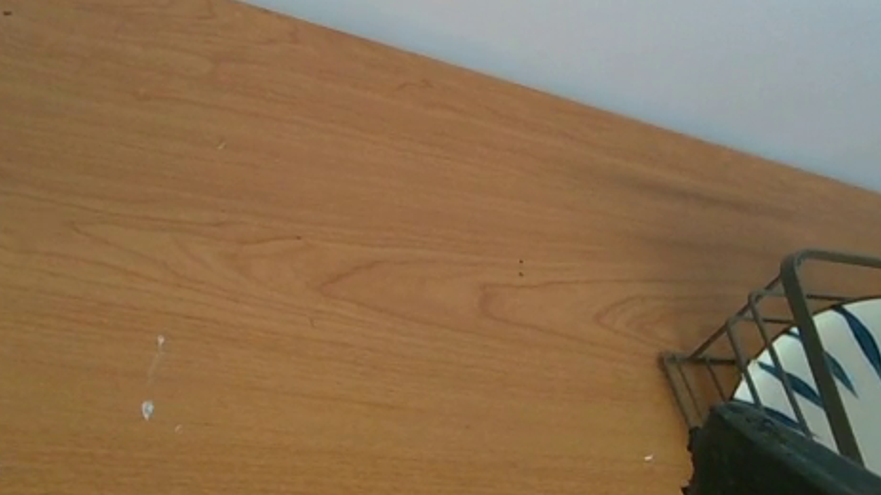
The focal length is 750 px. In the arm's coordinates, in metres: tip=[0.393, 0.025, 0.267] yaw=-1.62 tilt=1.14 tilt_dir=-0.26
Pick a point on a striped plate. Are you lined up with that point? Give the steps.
Striped plate: at (876, 337)
Where the gripper would land if it went straight down: below the picture
Gap right in the picture ≈ 0.390 m
Gap up in the picture ≈ 0.152 m
Picture right, in the arm's axes = (cos(yaw), sin(yaw)) = (cos(-1.62), sin(-1.62)) = (-0.049, -0.999)
Picture up, in the arm's axes = (-sin(yaw), cos(yaw)) = (0.999, -0.049)
Move = gap right × picture right + gap up × picture up = 0.390 × (-0.049, -0.999) + 0.152 × (0.999, -0.049) = (0.133, -0.397) m
New position = tip + move = (0.393, 0.025) + (0.133, -0.397) = (0.526, -0.372) m
Length of the move = √(0.133² + (-0.397)²) = 0.419 m
Lined up (within 0.02 m)? 0.419 ≥ 0.02, so no
